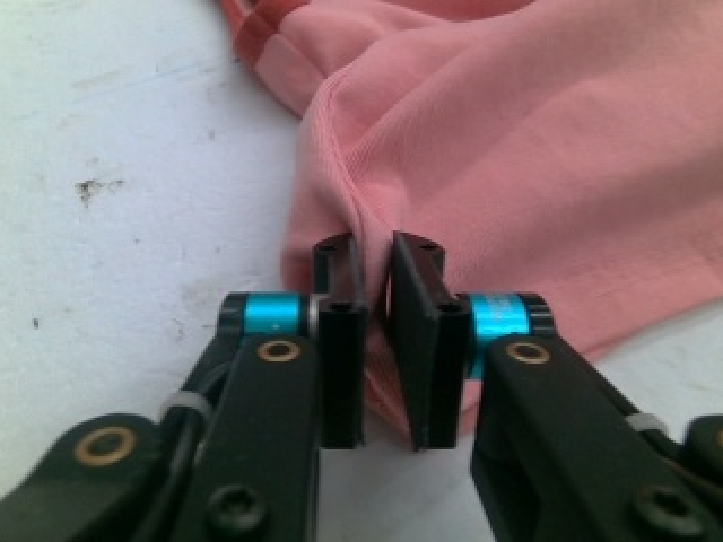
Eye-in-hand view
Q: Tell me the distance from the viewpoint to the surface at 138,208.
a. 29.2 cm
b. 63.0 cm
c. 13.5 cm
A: c
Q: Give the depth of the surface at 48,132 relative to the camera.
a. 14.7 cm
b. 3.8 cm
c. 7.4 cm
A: a
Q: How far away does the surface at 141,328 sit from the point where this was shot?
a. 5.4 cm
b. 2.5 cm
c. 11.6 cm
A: c
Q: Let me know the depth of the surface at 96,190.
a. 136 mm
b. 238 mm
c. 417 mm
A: a
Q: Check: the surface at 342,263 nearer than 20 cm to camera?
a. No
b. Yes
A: b
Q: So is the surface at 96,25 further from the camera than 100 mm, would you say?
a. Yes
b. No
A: a
